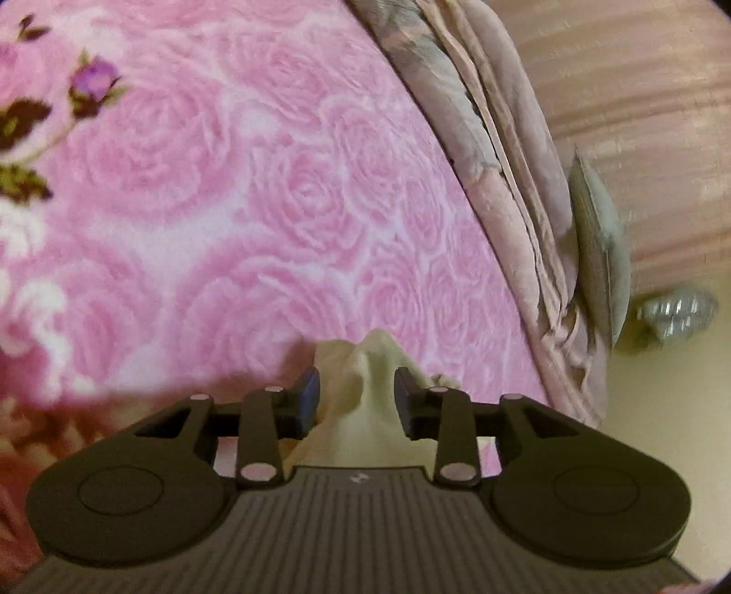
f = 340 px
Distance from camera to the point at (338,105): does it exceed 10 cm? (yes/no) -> Yes
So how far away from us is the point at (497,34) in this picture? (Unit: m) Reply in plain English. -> Relative to the camera, the point at (497,34) sits at a depth of 0.397 m.
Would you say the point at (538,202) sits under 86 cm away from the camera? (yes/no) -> Yes
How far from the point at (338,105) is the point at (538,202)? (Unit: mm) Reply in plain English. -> Going straight from the point at (538,202) to the point at (338,105) covers 433 mm.
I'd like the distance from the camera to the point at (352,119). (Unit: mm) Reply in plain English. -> The distance between the lens and the point at (352,119) is 328 mm.
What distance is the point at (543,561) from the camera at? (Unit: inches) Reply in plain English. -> Measured from the camera, the point at (543,561) is 1.4 in away.
